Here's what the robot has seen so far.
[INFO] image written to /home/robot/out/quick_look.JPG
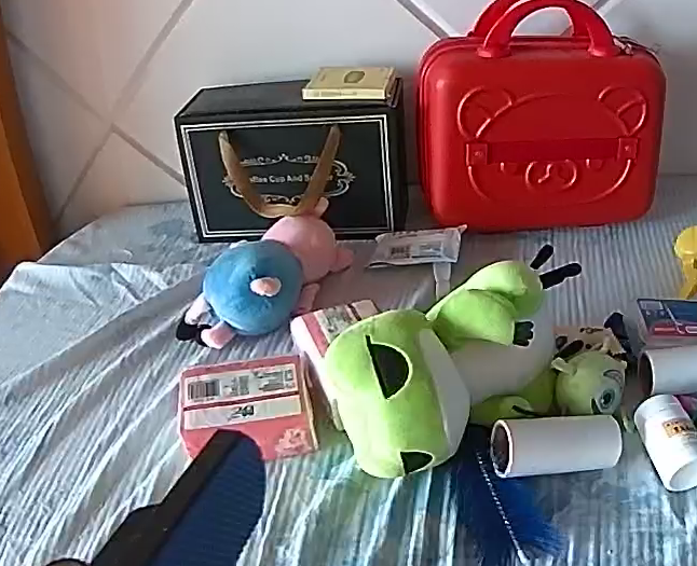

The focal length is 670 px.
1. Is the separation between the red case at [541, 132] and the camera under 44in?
Yes
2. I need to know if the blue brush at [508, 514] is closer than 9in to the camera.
No
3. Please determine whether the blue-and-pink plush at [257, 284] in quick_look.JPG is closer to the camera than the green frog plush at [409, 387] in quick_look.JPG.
No
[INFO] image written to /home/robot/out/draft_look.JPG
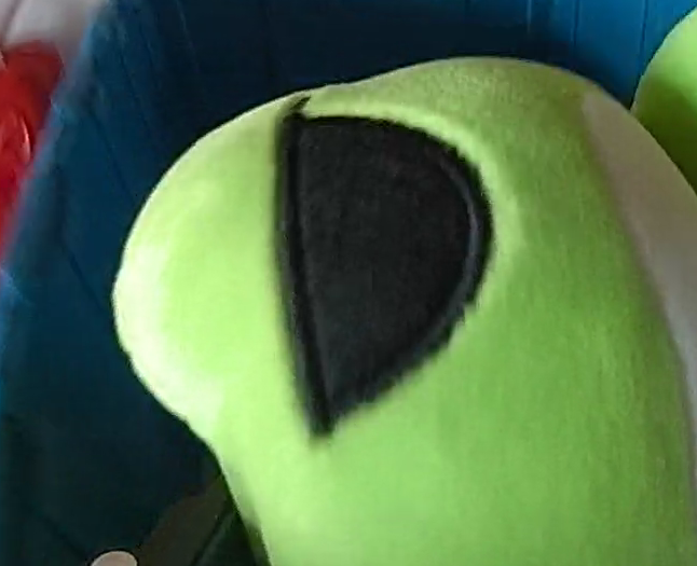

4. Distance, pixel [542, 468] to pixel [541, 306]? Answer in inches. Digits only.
0.7
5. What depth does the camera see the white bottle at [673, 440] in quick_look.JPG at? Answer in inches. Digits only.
18.4
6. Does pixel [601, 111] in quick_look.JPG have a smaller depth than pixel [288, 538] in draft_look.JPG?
No
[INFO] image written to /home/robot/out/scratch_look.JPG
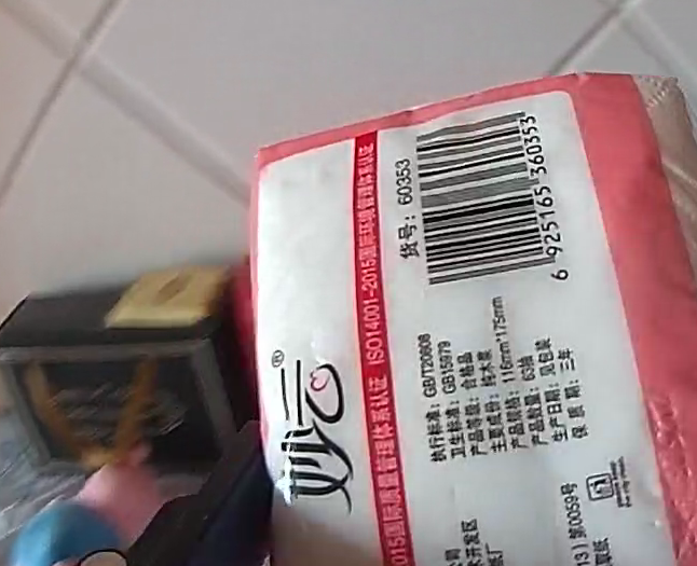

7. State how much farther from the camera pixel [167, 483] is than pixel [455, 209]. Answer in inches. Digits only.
22.8
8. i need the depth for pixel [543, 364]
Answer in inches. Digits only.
3.7
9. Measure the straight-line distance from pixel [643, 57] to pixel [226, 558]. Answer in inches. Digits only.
28.1
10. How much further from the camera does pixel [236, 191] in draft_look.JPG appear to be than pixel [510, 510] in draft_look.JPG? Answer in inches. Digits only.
0.8
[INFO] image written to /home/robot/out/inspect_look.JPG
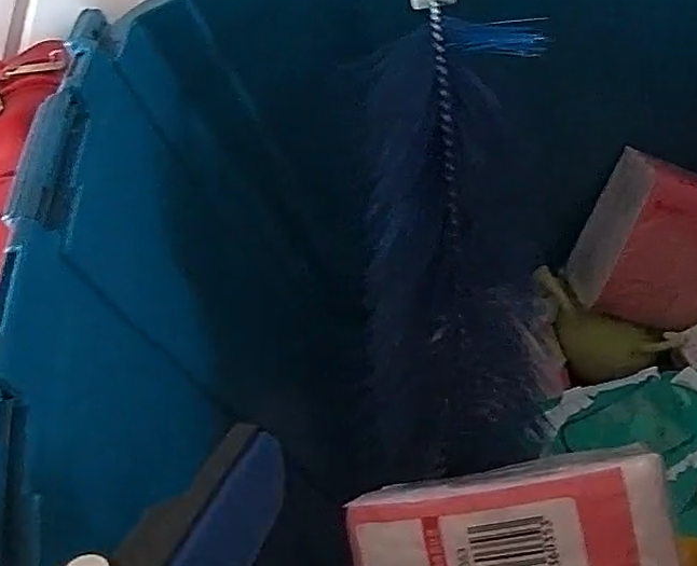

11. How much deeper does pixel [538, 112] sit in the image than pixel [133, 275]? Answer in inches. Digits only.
3.8
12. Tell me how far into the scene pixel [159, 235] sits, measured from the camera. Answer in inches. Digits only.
9.4
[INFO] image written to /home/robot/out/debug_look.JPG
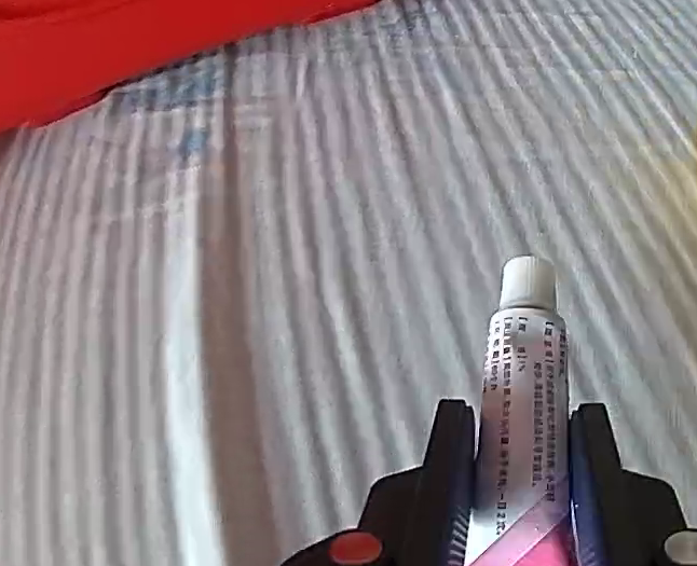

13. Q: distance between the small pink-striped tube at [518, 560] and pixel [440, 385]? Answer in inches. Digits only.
2.8
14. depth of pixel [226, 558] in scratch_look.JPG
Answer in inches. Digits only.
3.7
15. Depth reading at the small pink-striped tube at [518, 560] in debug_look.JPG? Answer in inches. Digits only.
3.7
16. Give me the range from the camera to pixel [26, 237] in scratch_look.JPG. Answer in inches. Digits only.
28.9
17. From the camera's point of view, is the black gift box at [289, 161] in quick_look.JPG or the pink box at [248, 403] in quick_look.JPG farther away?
black gift box
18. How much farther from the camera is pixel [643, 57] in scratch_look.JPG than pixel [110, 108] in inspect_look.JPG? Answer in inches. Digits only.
16.3
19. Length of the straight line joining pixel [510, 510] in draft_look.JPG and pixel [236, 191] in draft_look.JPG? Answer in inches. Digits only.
2.1
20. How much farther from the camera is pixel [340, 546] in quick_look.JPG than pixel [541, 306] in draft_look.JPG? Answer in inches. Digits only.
16.1
